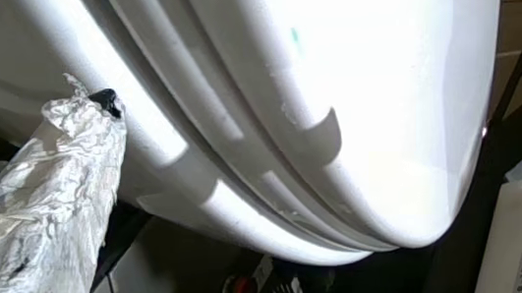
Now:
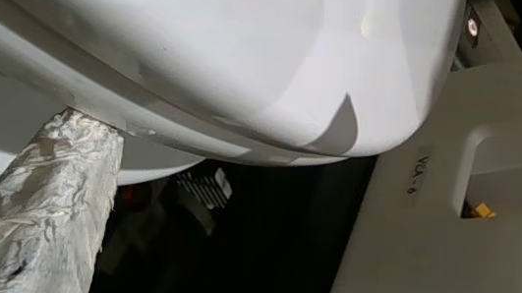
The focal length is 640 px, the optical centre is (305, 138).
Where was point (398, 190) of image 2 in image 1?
[508, 288]
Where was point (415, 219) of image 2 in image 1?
out of view
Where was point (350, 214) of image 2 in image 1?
out of view
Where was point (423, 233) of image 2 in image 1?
out of view
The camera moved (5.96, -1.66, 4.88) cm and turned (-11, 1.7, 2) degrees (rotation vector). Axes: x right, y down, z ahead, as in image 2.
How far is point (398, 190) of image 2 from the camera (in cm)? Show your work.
Match in image 1: (508, 288)
Lens distortion: small
Without the rotation = (508, 288) rotated by (11, -1.7, -2) degrees = (485, 155)
Parallax in x = 485 - 398 = 87 px
Pixels from centre = 485 - 305 = 180 px
Depth = (focal length × move right - pixels from centre × move ahead) / parallax = (640 × 5.96 - 180 × 4.88) / 87 = (3814.4 - 878.4) / 87 = 2936 / 87 = 33.7 cm
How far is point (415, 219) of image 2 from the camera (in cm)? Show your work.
Match in image 1: out of view, so can't triangulate
Depth ≈ 31.5 cm
